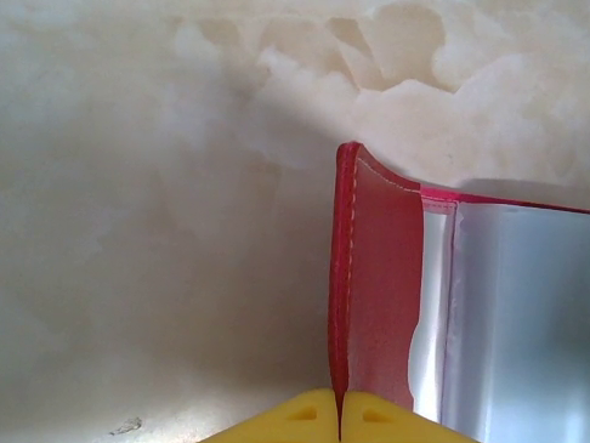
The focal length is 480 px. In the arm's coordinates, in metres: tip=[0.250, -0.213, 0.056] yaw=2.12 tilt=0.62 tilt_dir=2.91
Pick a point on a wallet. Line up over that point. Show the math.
Wallet: at (481, 311)
Spot straight below the gripper: (269, 360)
Offset right in the image ≈ 0.063 m
Offset up in the image ≈ 0.012 m
Image right, in the arm's axes = (cos(yaw), sin(yaw)) = (cos(2.12), sin(2.12)) = (-0.522, 0.853)
Image up, in the arm's axes = (-sin(yaw), cos(yaw)) = (-0.853, -0.522)
Move = offset right × image right + offset up × image up = 0.063 × (-0.522, 0.853) + 0.012 × (-0.853, -0.522) = (-0.043, 0.047) m
Target = tip + move = (0.250, -0.213) + (-0.043, 0.047) = (0.207, -0.166) m
Distance to move = √((-0.043)² + 0.047²) = 0.064 m
Lined up already (within 0.02 m)? 0.064 ≥ 0.02, so no
